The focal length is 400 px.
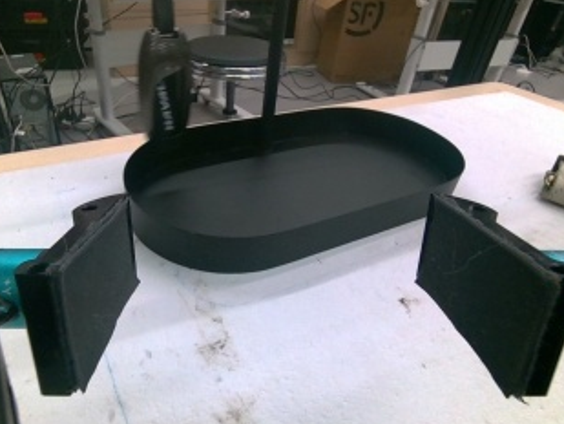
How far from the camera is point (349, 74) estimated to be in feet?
9.005

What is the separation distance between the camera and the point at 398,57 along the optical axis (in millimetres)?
2761

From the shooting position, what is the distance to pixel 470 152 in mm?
470

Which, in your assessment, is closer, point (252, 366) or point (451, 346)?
point (252, 366)

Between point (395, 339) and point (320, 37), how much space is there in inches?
115.52

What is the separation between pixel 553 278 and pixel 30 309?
8.8cm

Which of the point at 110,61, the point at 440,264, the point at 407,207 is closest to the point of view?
the point at 440,264

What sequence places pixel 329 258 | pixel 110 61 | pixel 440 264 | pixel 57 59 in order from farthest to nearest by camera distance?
pixel 57 59, pixel 110 61, pixel 329 258, pixel 440 264

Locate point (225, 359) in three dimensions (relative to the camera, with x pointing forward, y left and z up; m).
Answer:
(0.200, 0.029, -0.075)

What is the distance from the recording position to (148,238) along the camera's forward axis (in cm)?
25.0

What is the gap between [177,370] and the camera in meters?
0.190

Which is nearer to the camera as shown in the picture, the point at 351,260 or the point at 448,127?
the point at 351,260

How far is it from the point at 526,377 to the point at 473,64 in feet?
5.019

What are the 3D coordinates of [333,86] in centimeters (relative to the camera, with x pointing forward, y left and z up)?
(275.2, -34.1, 85.6)

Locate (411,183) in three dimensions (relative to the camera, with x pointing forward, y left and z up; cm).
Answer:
(37.1, -11.6, 2.6)

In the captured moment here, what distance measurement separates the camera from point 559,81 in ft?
11.210

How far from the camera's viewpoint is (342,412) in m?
0.187

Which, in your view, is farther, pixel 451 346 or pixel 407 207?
pixel 407 207

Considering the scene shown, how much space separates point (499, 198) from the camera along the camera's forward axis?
1.262 ft

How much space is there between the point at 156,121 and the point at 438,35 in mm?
2437

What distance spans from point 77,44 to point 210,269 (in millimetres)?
2471

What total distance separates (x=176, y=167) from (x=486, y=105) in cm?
52.0

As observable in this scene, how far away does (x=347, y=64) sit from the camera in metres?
2.699
